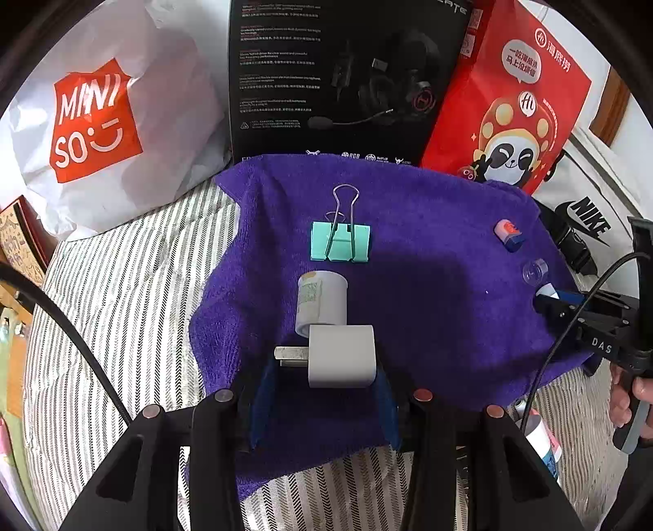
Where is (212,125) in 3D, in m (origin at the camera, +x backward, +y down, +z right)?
(-0.181, -0.146, -0.101)

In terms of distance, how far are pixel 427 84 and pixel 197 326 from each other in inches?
10.73

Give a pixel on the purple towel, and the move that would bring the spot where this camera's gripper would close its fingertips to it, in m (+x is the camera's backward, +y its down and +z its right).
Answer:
(429, 228), offset (-0.082, -0.086, 0.099)

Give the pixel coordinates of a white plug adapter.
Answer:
[340, 356]

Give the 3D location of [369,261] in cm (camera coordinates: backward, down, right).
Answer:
(-18.2, -1.6, 3.5)

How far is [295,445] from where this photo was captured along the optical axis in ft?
0.368

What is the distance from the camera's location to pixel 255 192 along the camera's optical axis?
0.167 metres

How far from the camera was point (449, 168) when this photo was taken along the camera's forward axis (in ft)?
0.787

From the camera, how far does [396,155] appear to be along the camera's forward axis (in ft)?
0.791

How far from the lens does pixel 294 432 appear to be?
11.6 cm

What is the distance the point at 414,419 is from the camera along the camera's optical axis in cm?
6.9

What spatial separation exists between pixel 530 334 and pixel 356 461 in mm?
184

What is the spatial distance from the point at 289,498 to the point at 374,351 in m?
0.098

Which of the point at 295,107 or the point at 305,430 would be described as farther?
the point at 295,107

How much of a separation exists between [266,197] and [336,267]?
0.073 m

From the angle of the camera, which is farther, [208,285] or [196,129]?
[196,129]

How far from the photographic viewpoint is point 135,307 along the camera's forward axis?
14.6cm

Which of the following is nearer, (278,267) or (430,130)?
(278,267)

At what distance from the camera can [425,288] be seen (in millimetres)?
177
